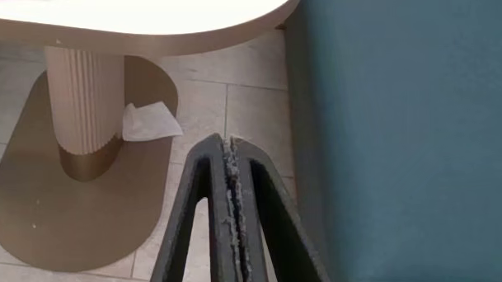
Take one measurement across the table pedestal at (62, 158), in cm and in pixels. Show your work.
True span: about 38.1 cm
Endpoints: (6, 149), (166, 176)
Apparent span = sqrt((166 - 6)^2 + (176 - 149)^2) = 162 px
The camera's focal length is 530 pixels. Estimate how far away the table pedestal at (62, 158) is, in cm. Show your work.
Depth = focal length * true span / apparent span = 530 * 38.1 / 162 = 124.6 cm
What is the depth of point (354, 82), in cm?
82.7
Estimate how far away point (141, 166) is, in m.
1.22
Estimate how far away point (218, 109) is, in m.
1.37
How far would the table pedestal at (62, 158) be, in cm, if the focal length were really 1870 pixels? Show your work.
Depth = focal length * true span / apparent span = 1870 * 38.1 / 162 = 439.8 cm
